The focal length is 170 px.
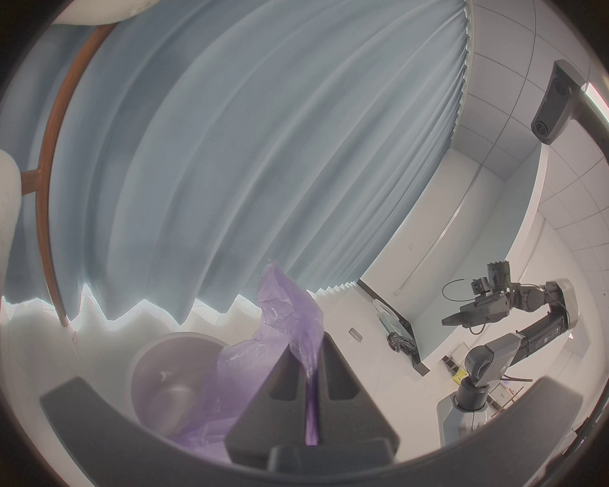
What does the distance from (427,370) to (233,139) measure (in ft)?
6.359

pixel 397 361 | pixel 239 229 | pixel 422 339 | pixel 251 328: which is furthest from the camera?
pixel 422 339

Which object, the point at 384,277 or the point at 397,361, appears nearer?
the point at 397,361

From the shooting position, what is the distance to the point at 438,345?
3.437 ft

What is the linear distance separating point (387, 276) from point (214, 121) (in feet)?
8.400

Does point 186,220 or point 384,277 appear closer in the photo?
point 186,220

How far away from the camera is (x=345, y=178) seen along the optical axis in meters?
0.613

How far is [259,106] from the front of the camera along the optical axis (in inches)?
10.87

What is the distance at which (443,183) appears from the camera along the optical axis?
1.987 metres

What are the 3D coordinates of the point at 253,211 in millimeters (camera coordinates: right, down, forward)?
(-144, -89, 461)

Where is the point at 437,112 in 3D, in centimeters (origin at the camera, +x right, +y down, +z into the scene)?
(96.8, -97.1, 83.4)

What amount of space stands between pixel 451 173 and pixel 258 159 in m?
2.945

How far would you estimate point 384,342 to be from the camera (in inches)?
48.98

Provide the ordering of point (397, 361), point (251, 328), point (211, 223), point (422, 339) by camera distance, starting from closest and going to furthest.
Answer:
point (211, 223) → point (251, 328) → point (397, 361) → point (422, 339)

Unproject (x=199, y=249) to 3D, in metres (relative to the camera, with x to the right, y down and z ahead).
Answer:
(-0.243, 0.013, 0.353)

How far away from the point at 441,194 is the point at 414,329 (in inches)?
76.28

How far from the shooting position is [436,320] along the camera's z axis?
4.652 ft

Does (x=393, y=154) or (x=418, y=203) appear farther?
(x=418, y=203)

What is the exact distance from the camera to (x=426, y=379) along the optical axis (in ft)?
3.377

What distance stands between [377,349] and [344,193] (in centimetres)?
116.6

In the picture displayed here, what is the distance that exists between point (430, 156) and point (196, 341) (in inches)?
84.14

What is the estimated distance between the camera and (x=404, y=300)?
2162 millimetres

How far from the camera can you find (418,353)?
1.228 metres
